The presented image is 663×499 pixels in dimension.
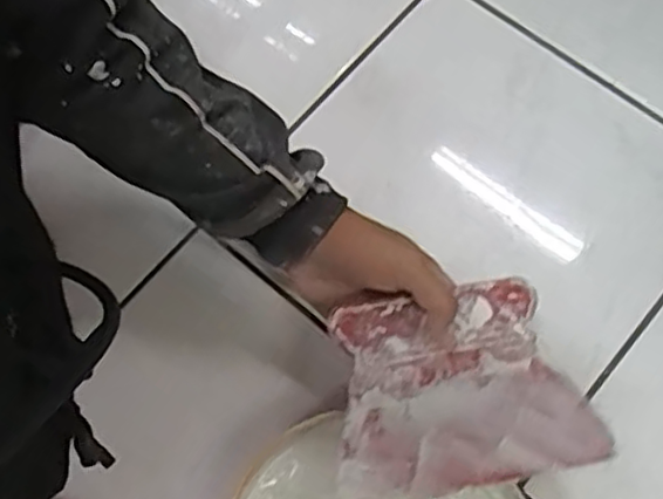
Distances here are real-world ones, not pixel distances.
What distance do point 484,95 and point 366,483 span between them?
1.142 feet

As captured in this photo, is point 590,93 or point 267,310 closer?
point 267,310

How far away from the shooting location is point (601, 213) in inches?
23.87

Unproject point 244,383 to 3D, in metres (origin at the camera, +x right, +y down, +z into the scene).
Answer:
(-0.063, 0.097, 0.556)

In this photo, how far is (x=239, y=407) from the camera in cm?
55.2

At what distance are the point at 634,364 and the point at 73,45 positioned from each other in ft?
1.417

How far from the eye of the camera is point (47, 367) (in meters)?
0.353

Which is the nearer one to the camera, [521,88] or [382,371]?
[382,371]

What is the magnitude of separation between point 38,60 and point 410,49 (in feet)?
1.144

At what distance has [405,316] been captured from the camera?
48.0 cm

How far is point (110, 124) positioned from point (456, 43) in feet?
1.117

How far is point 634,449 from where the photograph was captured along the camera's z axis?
0.537 metres

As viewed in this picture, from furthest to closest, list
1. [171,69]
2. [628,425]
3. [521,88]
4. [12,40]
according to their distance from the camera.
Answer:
1. [521,88]
2. [628,425]
3. [171,69]
4. [12,40]

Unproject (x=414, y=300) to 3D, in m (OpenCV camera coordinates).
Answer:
(0.051, 0.032, 0.478)

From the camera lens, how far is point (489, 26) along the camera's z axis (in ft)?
2.196

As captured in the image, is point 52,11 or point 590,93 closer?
point 52,11

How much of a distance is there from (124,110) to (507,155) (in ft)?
1.078

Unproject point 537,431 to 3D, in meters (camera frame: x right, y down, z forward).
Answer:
(0.125, 0.111, 0.471)

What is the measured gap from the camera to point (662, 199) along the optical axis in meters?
0.609

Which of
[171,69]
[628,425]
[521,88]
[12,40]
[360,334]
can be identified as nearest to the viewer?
[12,40]

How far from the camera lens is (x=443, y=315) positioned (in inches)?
18.58

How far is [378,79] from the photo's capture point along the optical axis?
654mm

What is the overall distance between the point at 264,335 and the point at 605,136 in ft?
1.033
